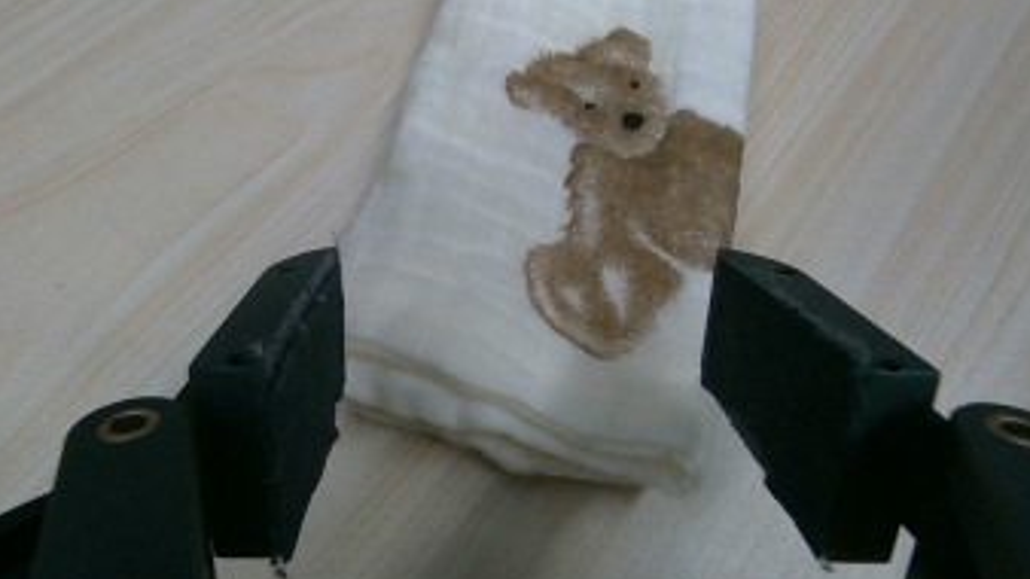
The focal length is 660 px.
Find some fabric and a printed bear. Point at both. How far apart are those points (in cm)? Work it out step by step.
Fabric: at (543, 223), depth ~ 15.1 cm
Printed bear: at (656, 159), depth ~ 15.9 cm
Difference across the image ~ 3.2 cm
Depth difference = 15.9 - 15.1 = 0.8 cm
Total distance = sqrt(difference across the image**2 + depth difference**2) = sqrt(3.2**2 + 0.8**2) = 3.3 cm
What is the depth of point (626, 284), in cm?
14.5
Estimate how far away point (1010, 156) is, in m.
0.165
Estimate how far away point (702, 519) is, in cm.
12.5
